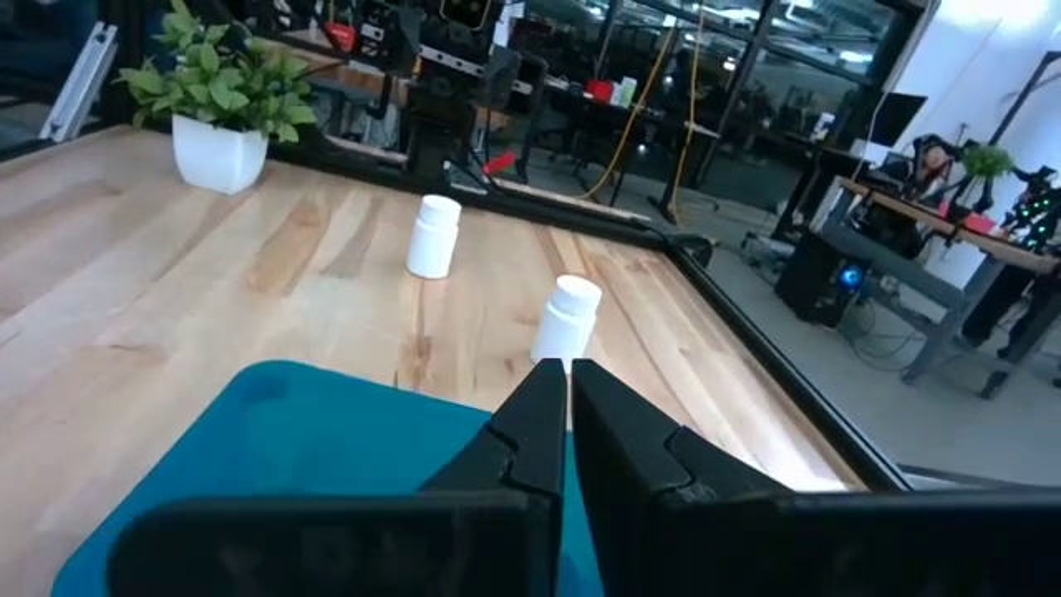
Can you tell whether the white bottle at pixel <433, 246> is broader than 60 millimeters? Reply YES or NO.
NO
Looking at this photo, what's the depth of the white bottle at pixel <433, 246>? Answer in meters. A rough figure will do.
0.49 meters
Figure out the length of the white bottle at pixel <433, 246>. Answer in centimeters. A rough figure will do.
7 centimeters
